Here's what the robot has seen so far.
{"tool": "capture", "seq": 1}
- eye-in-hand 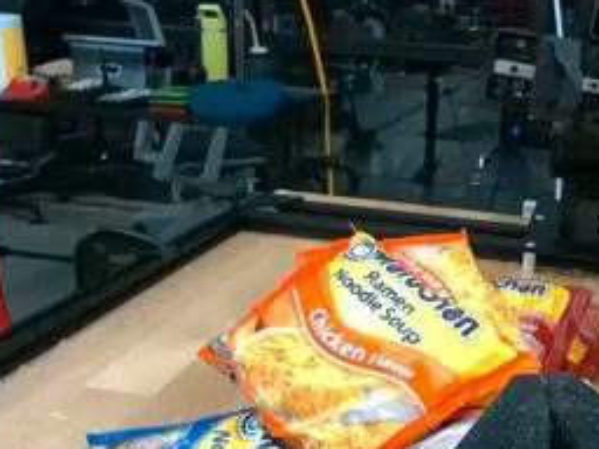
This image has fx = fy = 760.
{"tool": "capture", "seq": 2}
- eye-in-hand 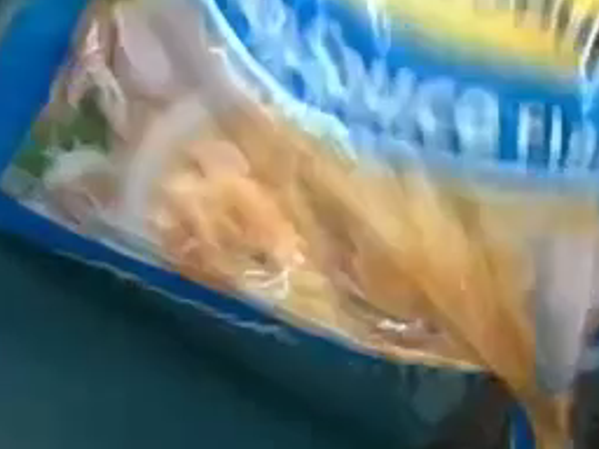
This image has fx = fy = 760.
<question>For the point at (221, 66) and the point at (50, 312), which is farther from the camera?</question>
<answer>The point at (50, 312), I'd say.</answer>
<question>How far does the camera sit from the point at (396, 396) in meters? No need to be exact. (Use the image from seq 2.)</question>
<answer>Around 0.2 m.</answer>
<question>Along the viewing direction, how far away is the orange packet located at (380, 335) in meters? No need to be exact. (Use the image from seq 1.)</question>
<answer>The orange packet located at (380, 335) sits about 0.4 m away.</answer>
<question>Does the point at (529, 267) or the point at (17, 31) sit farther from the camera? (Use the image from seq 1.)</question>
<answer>The point at (17, 31) is farther.</answer>
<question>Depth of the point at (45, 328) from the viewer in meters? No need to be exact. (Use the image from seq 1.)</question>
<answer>0.6 m or so.</answer>
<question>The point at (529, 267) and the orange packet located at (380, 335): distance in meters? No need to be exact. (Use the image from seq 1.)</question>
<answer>roughly 0.4 m</answer>
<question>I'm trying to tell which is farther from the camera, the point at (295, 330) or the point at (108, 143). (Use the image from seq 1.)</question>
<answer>The point at (108, 143), I'd say.</answer>
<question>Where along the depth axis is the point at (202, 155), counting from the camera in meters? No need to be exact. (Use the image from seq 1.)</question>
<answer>3.2 m from the camera.</answer>
